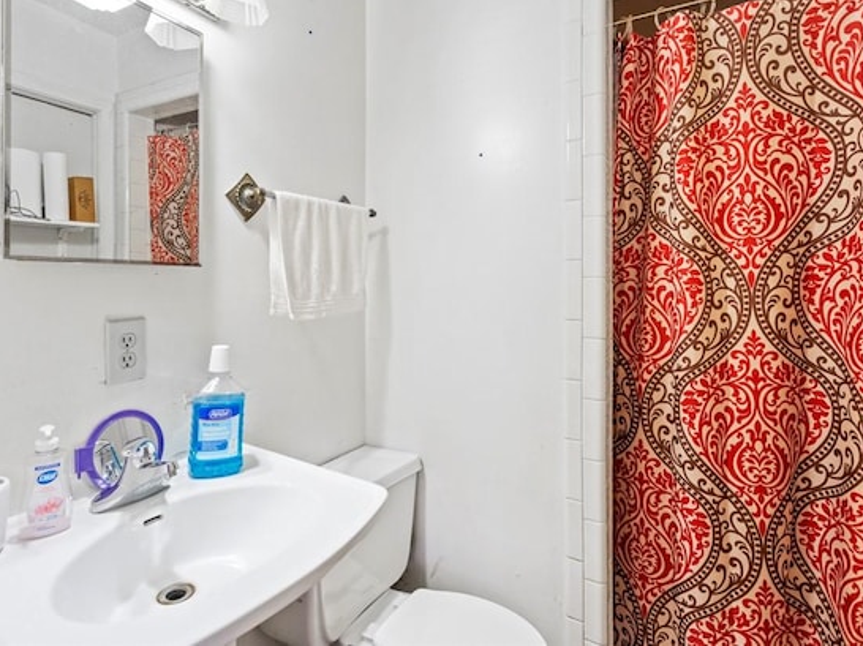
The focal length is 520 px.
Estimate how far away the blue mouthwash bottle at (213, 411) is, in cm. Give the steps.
Endpoints: (219, 344), (215, 478)
True size ≈ 25.2 cm
Size in the image = √((219 - 215)² + (478 - 344)²) = 134 px
Distance = focal length × true size / size in the image = 520 × 25.2 / 134 = 97.8 cm
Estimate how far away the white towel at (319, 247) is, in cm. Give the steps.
Endpoints: (308, 195), (308, 319)
True size ≈ 29.5 cm
Size in the image = 319 - 195 = 124 px
Distance = focal length × true size / size in the image = 520 × 29.5 / 124 = 123.7 cm
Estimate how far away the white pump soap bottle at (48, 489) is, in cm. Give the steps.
Endpoints: (52, 424), (35, 539)
True size ≈ 17.0 cm
Size in the image = √((52 - 35)² + (539 - 424)²) = 116 px
Distance = focal length × true size / size in the image = 520 × 17.0 / 116 = 76.2 cm
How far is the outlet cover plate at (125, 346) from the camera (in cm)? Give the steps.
Endpoints: (125, 317), (125, 383)
True size ≈ 11.9 cm
Size in the image = 383 - 317 = 66 px
Distance = focal length × true size / size in the image = 520 × 11.9 / 66 = 93.8 cm
